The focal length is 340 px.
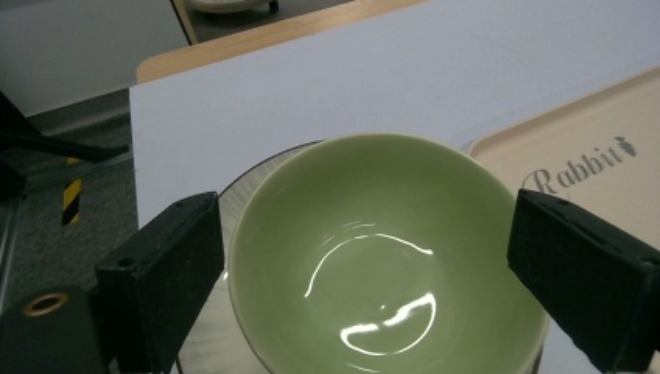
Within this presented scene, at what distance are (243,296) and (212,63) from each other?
1.116 ft

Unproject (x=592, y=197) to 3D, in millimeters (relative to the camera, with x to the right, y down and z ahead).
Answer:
(171, 6, 218)

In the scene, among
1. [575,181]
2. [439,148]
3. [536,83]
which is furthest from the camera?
[536,83]

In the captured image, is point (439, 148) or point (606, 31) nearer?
point (439, 148)

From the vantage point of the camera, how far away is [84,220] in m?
1.06

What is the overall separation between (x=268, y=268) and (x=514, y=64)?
30.2cm

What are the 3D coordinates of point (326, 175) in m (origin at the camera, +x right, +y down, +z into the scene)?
(-0.002, -0.006, 0.172)

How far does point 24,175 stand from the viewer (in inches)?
47.47

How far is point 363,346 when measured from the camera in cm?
16.1

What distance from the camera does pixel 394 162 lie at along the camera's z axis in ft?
0.57

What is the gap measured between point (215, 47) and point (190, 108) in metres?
0.14

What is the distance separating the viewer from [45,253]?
1.00 meters

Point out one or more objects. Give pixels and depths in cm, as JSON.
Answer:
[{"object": "bowl", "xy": [382, 257], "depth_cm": 18.3}]

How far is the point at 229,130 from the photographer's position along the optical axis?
28.9cm

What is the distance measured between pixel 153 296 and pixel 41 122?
59.89 inches

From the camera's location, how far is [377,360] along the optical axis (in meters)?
0.16

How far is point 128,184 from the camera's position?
3.739ft

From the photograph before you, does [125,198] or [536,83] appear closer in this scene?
[536,83]
